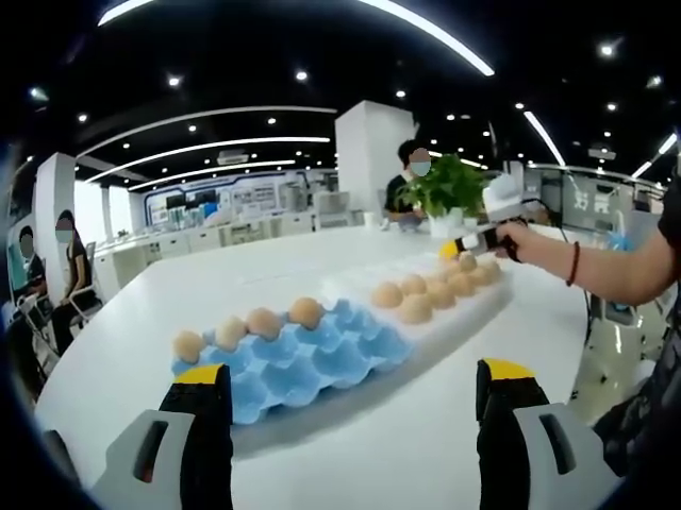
How much greater is the camera distance to the point at [203, 165] than to the point at [383, 347]? In meters, please. Format: JSON Answer: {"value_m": 5.02}
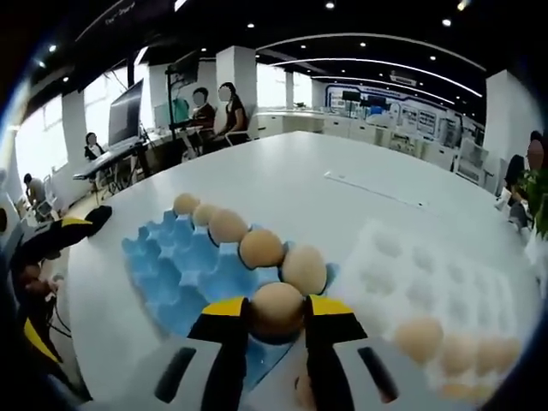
How much greater is the camera distance to the point at [379, 118] than to the point at [138, 307]? In meters, please. Format: JSON Answer: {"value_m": 2.04}
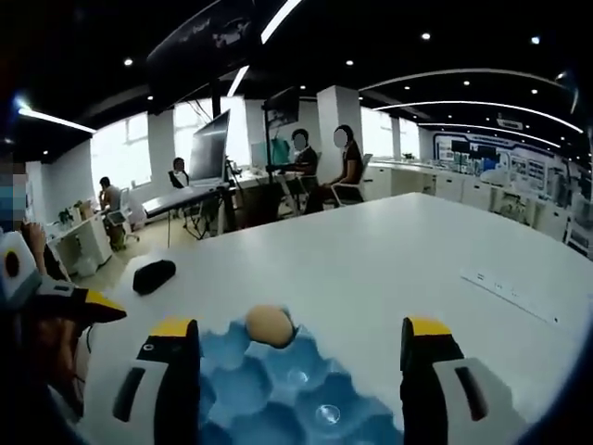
How much greater is the camera distance to the point at [410, 133] than to the point at [384, 191]? In meters, please. Format: JSON Answer: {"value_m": 2.60}
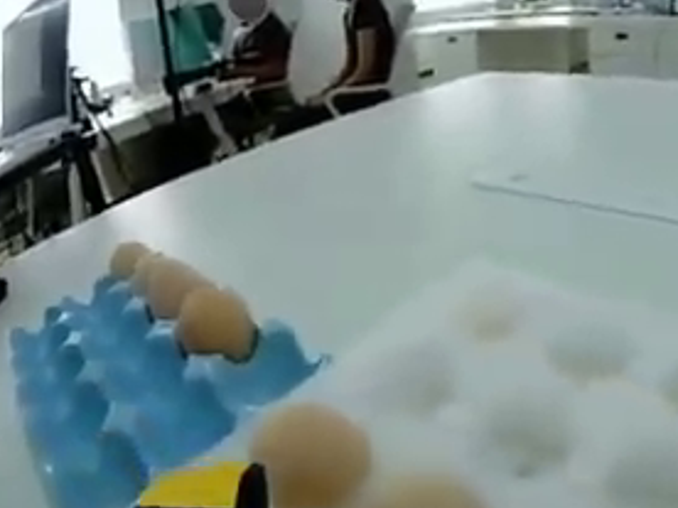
How much greater is the camera distance to the point at [455, 401] than to the point at [450, 482]? In meters, please. Format: JSON Answer: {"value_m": 0.05}
